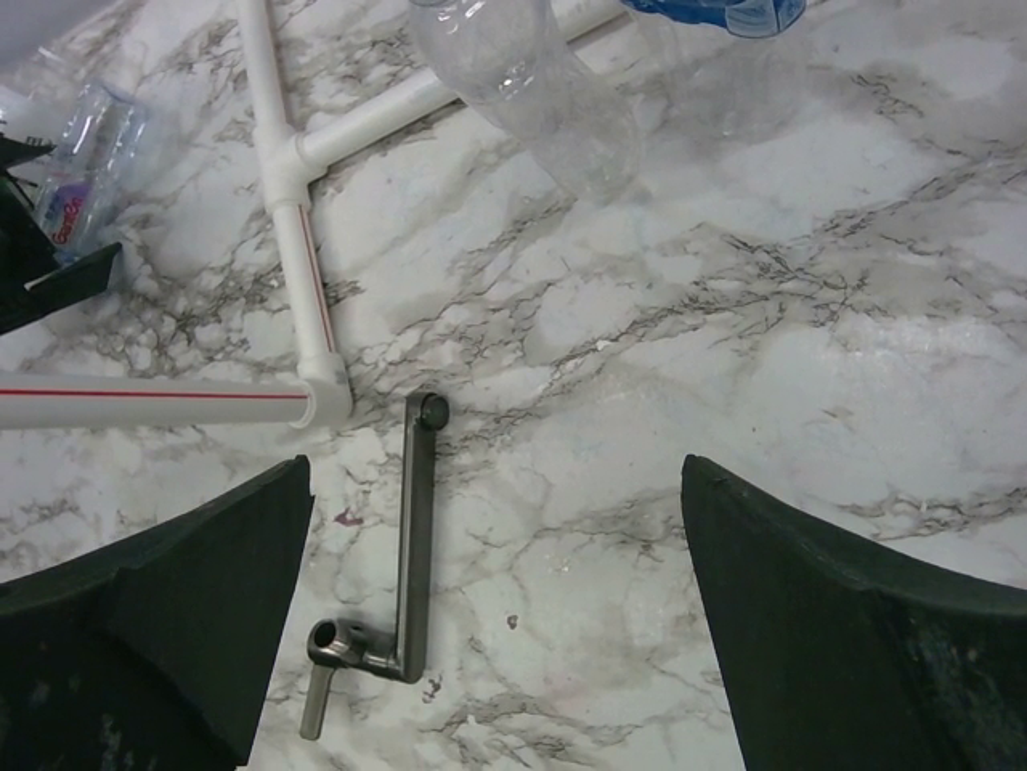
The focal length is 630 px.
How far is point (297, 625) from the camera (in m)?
0.487
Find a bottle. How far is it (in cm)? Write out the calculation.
Position in the image: (501, 52)
Edges: (492, 123), (564, 41)
Size in the image = √((564 - 492)² + (123 - 41)²) = 109 px
Real size ≈ 4.5 cm
Distance from the camera = focal length × real size / size in the image = 630 × 4.5 / 109 = 26.0 cm
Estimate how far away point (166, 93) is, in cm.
57.3
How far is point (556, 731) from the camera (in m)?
0.394
